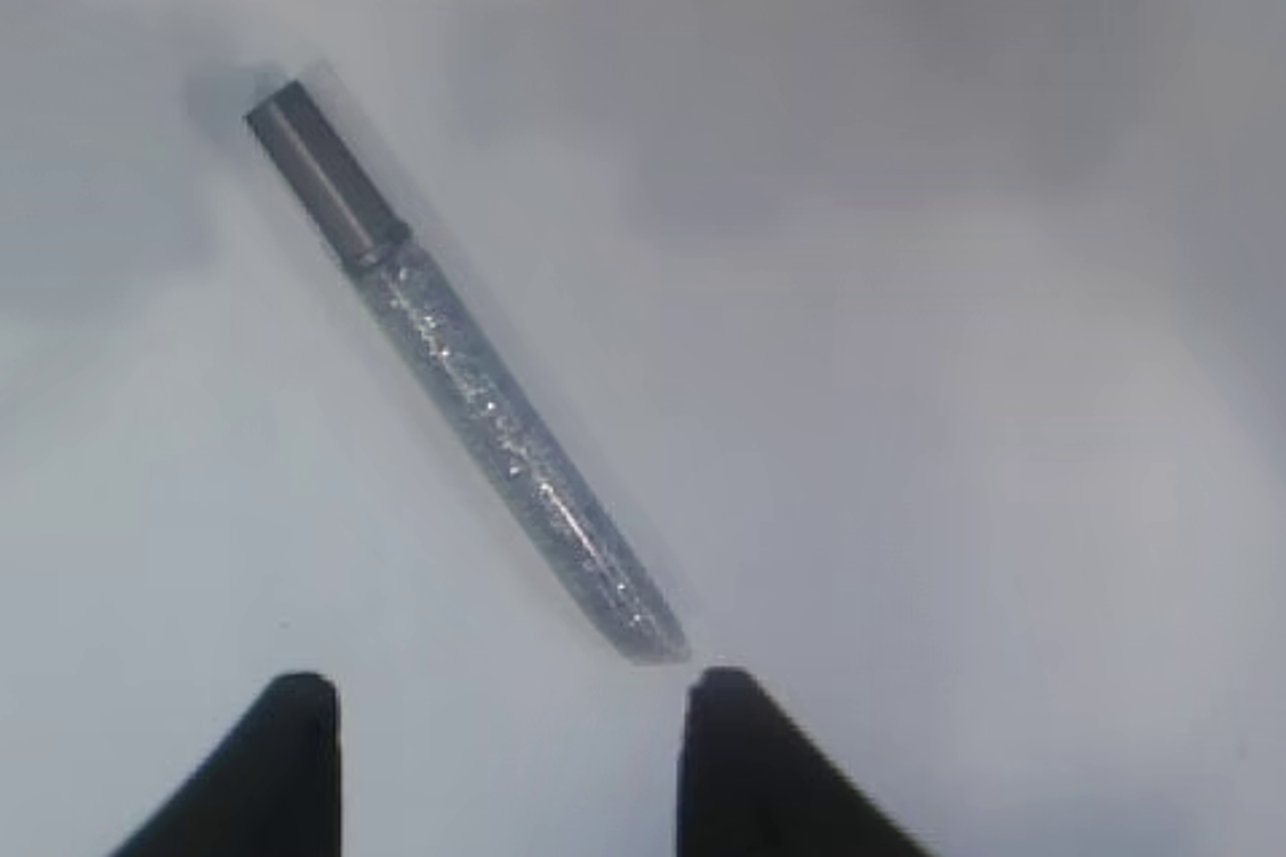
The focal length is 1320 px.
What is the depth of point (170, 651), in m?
0.245
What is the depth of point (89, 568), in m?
0.238
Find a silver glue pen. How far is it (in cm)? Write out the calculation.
Location: (468, 380)
Edges: (272, 95), (657, 659)
Apparent size = √((657 − 272)² + (659 − 95)²) = 683 px
True size ≈ 12.7 cm
Distance from the camera = focal length × true size / apparent size = 1320 × 12.7 / 683 = 24.5 cm
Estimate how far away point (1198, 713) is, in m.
0.301
